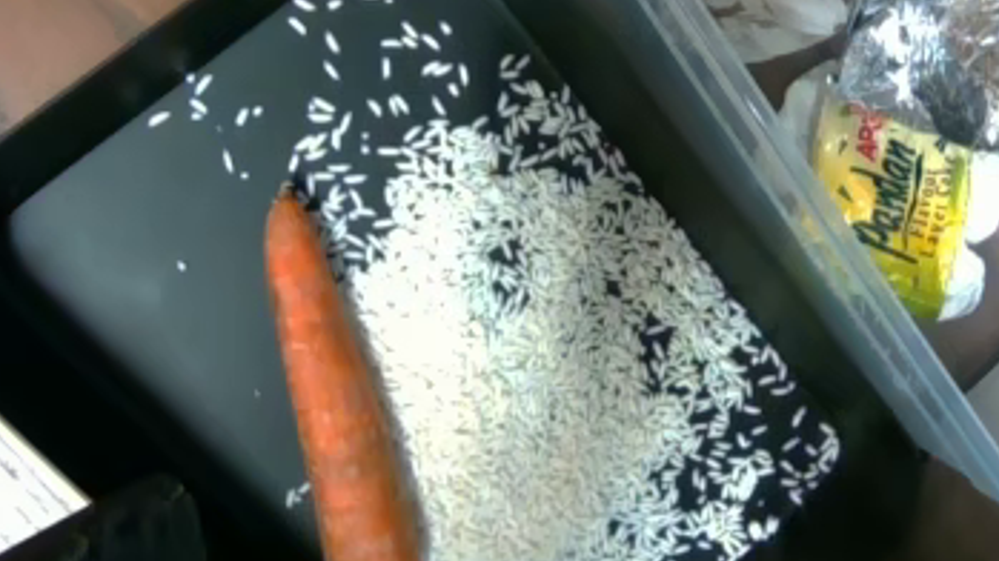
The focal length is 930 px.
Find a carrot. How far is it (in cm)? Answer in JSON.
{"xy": [342, 419], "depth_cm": 27.2}
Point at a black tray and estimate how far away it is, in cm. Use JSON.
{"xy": [93, 407], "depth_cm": 27.1}
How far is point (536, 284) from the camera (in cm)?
30.9
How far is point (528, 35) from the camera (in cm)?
30.3
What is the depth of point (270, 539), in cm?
29.0
